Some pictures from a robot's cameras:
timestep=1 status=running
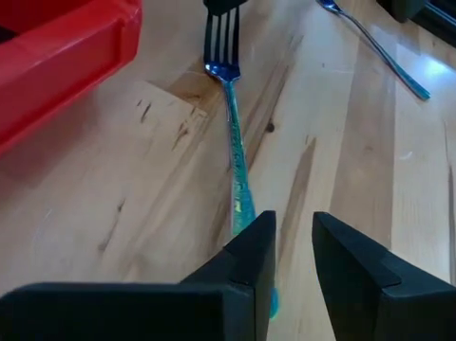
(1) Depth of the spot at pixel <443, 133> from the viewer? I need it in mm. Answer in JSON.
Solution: {"value_mm": 256}
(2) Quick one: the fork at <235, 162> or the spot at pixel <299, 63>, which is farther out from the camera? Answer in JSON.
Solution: {"value": "spot at pixel <299, 63>"}
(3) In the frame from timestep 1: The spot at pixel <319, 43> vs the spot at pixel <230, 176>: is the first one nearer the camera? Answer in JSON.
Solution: {"value": false}
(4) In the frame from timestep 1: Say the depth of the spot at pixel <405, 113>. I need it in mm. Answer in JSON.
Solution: {"value_mm": 254}
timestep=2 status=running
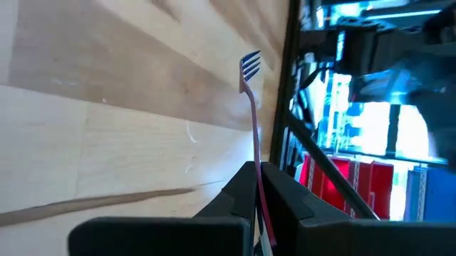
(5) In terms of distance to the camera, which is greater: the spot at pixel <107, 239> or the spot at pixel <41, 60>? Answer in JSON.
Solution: {"value": "spot at pixel <41, 60>"}
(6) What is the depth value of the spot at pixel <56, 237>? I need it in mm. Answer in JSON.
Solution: {"value_mm": 100}
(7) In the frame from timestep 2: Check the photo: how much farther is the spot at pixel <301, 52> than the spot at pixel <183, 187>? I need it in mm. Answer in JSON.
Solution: {"value_mm": 228}
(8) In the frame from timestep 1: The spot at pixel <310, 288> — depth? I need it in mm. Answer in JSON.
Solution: {"value_mm": 146}
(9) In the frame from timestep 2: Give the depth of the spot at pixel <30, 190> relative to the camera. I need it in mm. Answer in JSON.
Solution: {"value_mm": 89}
